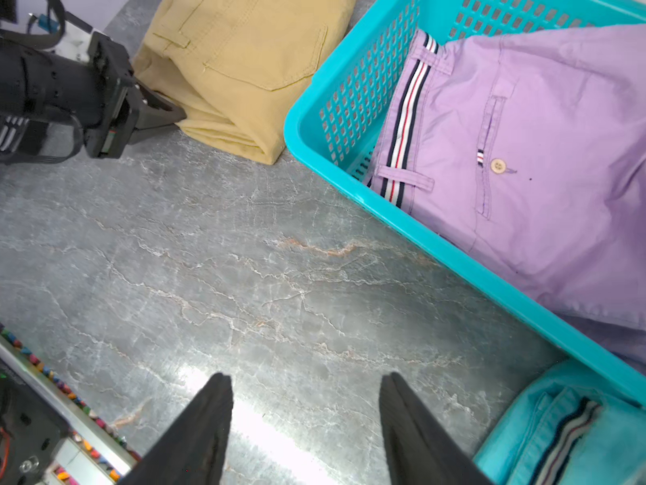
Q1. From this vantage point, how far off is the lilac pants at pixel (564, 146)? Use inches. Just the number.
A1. 10.5

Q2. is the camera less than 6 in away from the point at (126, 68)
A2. No.

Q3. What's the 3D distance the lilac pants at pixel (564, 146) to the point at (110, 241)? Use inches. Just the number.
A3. 19.1

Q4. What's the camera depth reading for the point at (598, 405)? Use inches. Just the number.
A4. 9.0

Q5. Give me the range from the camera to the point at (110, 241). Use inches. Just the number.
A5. 12.1

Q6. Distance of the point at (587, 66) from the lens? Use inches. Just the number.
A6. 9.9

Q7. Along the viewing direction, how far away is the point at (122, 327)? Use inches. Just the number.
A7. 11.1

